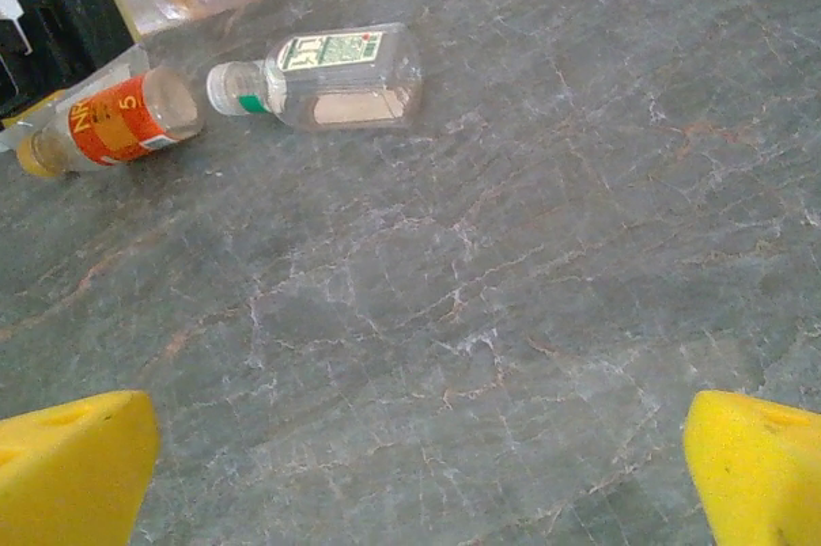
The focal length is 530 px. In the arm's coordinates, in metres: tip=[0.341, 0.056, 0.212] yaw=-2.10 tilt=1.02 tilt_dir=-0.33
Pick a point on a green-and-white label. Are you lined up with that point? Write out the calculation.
Green-and-white label: at (332, 50)
Going straight down, the gripper lands at: (544, 485)
Offset right in the picture ~ -0.105 m
Offset up in the picture ~ 0.262 m
Picture right, in the arm's axes = (cos(yaw), sin(yaw)) = (cos(-2.10), sin(-2.10)) = (-0.505, -0.863)
Picture up, in the arm's axes = (-sin(yaw), cos(yaw)) = (0.863, -0.505)
Move = offset right * picture right + offset up * picture up = -0.105 * (-0.505, -0.863) + 0.262 * (0.863, -0.505) = (0.279, -0.042) m
New position = tip + move = (0.341, 0.056) + (0.279, -0.042) = (0.620, 0.014) m
Length of the move = sqrt(0.279**2 + (-0.042)**2) = 0.282 m
Lined up (within 0.02 m)? 0.282 >= 0.02, so no
